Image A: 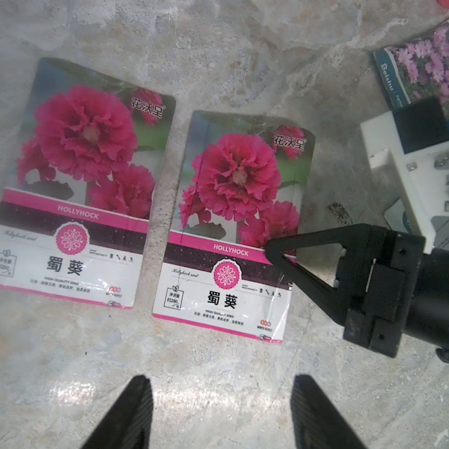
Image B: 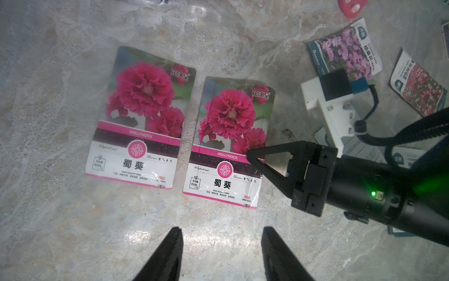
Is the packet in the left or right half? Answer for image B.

left

